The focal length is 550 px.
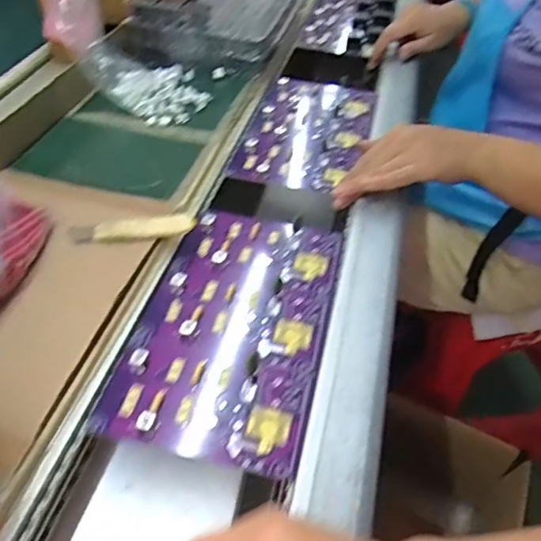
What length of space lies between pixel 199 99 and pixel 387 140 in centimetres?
25.1

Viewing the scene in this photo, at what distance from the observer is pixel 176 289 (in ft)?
1.513

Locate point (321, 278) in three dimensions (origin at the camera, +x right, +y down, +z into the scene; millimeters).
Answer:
(45, 7, 485)

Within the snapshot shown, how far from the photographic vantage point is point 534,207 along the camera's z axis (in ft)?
1.810

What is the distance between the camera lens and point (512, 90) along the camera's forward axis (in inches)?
26.23

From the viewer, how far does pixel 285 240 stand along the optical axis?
51.7cm

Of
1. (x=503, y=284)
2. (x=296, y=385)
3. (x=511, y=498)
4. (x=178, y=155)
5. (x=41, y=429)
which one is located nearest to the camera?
(x=41, y=429)

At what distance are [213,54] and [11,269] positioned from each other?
447 millimetres

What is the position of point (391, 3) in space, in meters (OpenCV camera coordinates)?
(0.233, -0.515, 1.069)

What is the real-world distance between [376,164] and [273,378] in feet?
0.856

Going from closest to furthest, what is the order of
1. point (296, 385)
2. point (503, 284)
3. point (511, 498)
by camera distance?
1. point (296, 385)
2. point (503, 284)
3. point (511, 498)

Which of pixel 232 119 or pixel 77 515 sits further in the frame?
pixel 232 119

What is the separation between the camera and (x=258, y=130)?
26.44 inches

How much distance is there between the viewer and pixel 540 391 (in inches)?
51.20

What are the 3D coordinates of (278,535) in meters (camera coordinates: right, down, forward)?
(0.003, 0.113, 0.236)

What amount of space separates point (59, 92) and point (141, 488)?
1.481 ft

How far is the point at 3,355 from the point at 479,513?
0.961m

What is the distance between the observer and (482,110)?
726 millimetres

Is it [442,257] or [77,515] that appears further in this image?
[442,257]

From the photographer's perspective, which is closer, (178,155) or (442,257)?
(178,155)

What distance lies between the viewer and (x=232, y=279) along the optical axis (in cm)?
47.8

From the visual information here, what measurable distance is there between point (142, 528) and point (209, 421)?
8.3 cm

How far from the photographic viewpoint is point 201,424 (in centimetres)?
37.9
